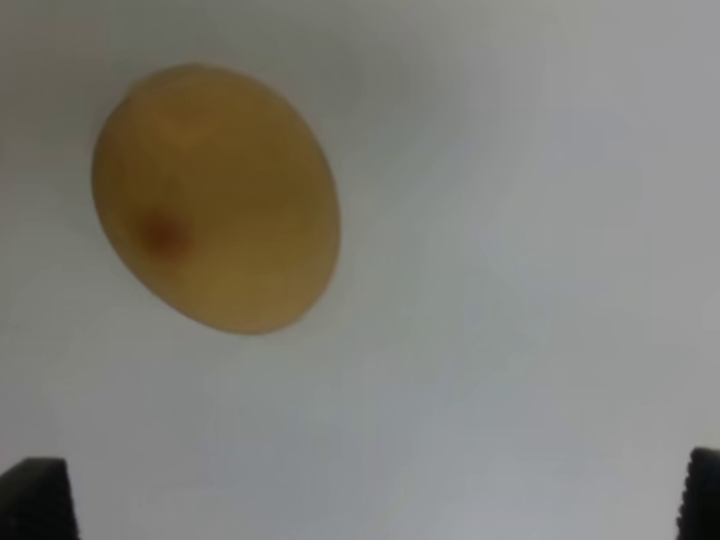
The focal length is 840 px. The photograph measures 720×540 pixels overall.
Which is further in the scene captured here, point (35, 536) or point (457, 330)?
point (457, 330)

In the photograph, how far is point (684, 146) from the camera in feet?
0.888

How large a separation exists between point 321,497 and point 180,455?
0.048 meters

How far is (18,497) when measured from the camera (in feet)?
0.328

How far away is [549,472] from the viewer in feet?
0.903

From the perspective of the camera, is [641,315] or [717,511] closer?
[717,511]

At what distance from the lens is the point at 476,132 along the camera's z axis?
270 millimetres

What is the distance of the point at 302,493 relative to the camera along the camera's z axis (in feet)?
0.898

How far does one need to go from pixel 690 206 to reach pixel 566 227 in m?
0.040

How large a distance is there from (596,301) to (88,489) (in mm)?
176

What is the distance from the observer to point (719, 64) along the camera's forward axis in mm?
270

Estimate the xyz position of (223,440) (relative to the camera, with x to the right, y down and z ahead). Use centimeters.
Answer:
(-4.4, 5.6, 27.3)

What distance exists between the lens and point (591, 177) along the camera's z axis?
27.1cm

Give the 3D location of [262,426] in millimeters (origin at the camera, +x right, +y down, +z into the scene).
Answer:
(-32, 51, 273)

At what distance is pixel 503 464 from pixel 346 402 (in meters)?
0.056

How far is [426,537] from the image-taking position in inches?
10.83

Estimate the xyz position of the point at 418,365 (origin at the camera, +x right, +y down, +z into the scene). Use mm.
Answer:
(19, 31, 273)

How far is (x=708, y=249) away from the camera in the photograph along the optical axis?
273mm

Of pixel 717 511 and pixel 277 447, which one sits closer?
pixel 717 511

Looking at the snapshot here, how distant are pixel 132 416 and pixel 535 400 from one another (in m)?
0.131

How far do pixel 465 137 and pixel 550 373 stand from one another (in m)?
0.082
